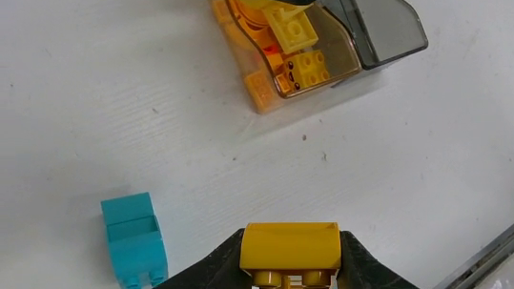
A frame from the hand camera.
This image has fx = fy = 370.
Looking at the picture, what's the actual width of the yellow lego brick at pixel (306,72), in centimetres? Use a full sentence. The yellow lego brick at pixel (306,72) is roughly 3.6 cm across.
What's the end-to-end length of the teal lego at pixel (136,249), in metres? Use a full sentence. Based on the photo, the length of the teal lego at pixel (136,249) is estimated at 0.061 m.
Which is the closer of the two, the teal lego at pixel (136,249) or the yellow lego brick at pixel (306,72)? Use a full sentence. The teal lego at pixel (136,249) and the yellow lego brick at pixel (306,72) differ in depth, and the closer of them is the teal lego.
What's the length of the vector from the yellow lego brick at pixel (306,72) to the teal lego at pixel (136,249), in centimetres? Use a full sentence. The Euclidean distance from the yellow lego brick at pixel (306,72) to the teal lego at pixel (136,249) measures 19.9 cm.
